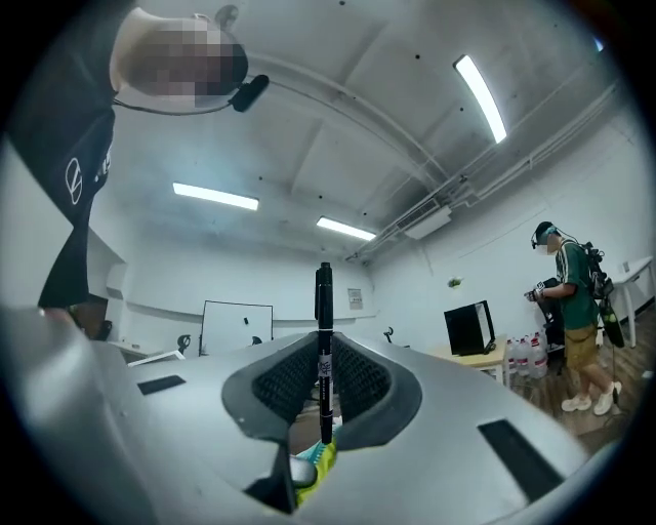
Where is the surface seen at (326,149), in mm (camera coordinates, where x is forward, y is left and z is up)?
(2024, 5, 1645)

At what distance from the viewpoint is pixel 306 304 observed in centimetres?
337.8

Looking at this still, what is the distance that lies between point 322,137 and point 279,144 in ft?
2.04

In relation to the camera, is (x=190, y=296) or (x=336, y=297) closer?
(x=190, y=296)

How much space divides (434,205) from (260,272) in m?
3.65

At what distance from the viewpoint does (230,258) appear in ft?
9.68

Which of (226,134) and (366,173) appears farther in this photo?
(366,173)

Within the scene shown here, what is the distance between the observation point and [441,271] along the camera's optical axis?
9.152 ft

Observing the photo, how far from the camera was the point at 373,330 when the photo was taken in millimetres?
3905

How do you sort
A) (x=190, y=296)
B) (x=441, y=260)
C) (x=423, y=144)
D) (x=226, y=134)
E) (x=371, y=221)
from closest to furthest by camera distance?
(x=226, y=134) → (x=423, y=144) → (x=190, y=296) → (x=441, y=260) → (x=371, y=221)

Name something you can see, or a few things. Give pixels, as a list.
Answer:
- pen (324, 337)

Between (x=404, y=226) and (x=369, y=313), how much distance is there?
2.48 meters

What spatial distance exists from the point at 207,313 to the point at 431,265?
14.730ft

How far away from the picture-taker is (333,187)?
265.2 centimetres

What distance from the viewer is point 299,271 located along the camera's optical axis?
3616 millimetres

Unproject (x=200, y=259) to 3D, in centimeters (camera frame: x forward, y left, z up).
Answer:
(263.0, 256.2, -1.1)

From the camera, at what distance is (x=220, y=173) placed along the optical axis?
81.98 inches

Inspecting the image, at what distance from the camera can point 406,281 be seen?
351.4 centimetres
